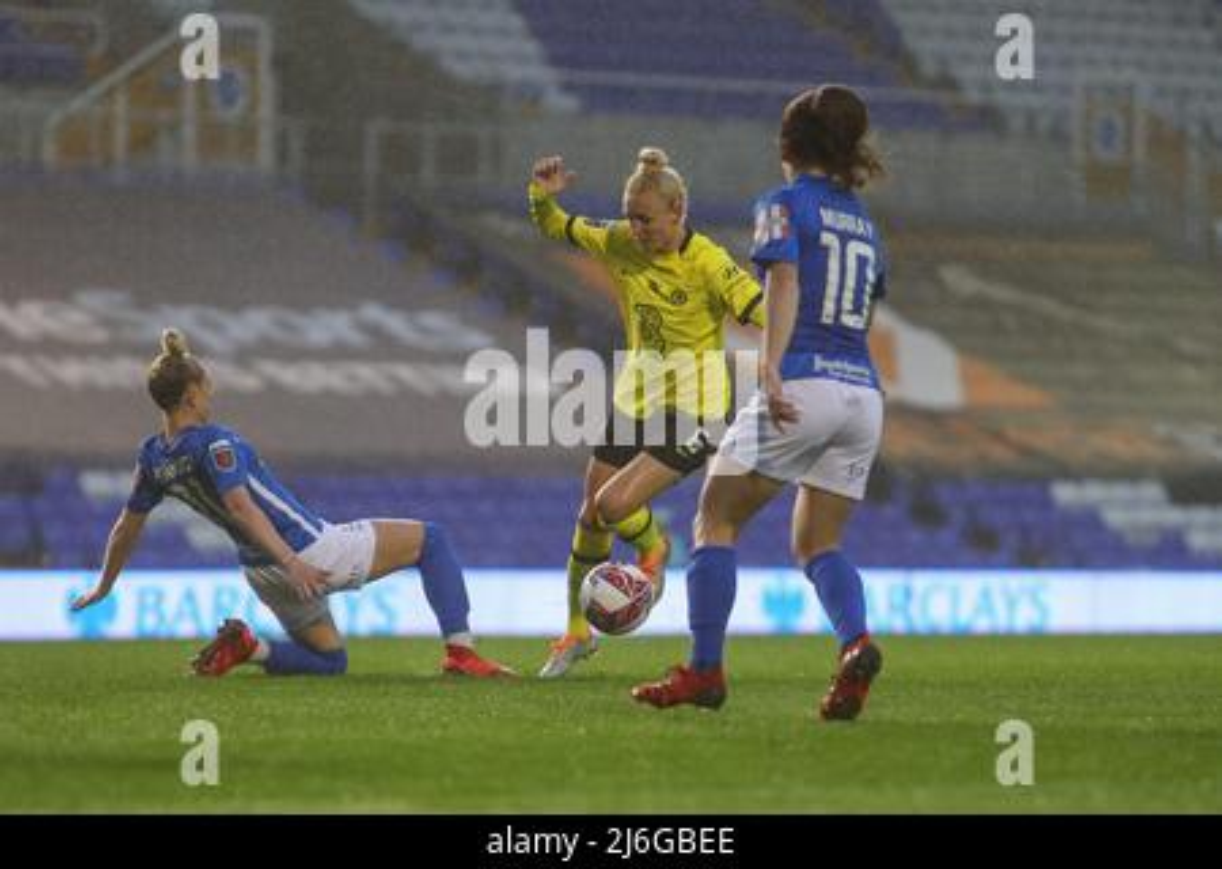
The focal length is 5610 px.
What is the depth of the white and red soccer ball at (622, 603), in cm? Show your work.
Edge pixels: (579, 598), (655, 598)
Real span: about 27.2 cm
Span in pixels = 655 - 579 = 76 px
Depth = focal length * real span / span in pixels = 5610 * 27.2 / 76 = 2007.8 cm
